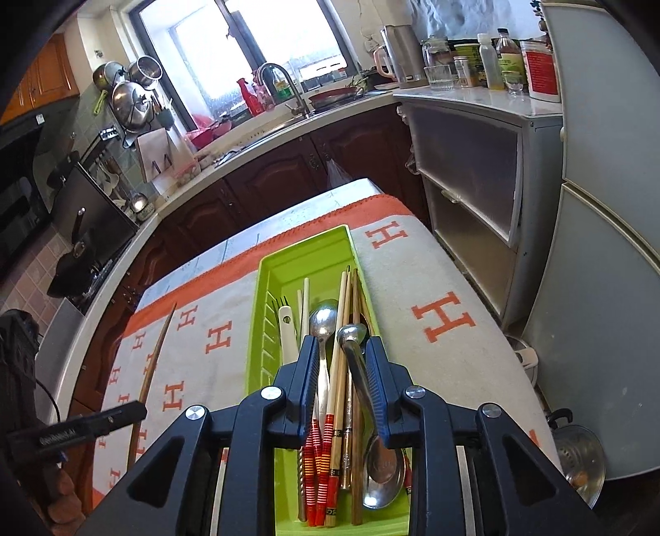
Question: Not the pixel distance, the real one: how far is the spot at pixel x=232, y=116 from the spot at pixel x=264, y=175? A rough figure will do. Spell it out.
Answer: seventy-two centimetres

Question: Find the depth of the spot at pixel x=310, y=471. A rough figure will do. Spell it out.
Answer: fifteen centimetres

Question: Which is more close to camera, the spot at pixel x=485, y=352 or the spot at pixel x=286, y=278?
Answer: the spot at pixel x=485, y=352

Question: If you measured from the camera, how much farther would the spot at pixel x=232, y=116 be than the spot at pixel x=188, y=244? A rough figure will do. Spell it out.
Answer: seventeen centimetres

